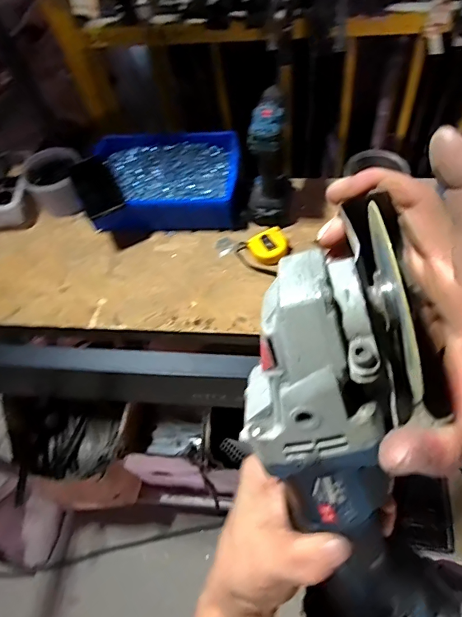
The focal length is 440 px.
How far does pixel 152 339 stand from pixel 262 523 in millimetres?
521

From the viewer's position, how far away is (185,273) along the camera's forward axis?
0.826 meters

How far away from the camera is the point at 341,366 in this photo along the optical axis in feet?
0.636

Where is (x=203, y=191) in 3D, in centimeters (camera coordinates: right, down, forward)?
(-5.4, -23.0, 86.0)

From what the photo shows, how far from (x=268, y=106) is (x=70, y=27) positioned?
470mm

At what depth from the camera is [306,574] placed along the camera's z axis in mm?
241

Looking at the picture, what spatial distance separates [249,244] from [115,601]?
1.209 meters

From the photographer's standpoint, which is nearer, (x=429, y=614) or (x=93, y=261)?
(x=429, y=614)

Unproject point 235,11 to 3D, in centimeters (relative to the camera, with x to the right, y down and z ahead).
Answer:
(0.8, -56.5, 80.7)

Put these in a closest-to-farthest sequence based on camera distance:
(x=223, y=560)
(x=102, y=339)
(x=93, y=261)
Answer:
(x=223, y=560)
(x=102, y=339)
(x=93, y=261)

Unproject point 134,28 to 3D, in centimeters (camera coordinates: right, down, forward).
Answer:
(-18.9, -55.1, 84.8)

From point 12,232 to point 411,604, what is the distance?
917mm

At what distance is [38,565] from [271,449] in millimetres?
1570

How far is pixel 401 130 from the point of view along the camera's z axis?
3.419 ft

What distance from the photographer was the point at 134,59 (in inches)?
38.52

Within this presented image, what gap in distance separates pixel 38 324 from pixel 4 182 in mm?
311

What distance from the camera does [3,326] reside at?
2.652 feet

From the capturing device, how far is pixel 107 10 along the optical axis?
784 millimetres

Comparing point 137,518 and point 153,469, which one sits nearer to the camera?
point 153,469

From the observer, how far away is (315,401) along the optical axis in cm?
20.0

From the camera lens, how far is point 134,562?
4.610 ft

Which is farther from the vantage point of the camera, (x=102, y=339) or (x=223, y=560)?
(x=102, y=339)

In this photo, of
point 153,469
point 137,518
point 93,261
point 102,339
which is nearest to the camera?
point 102,339
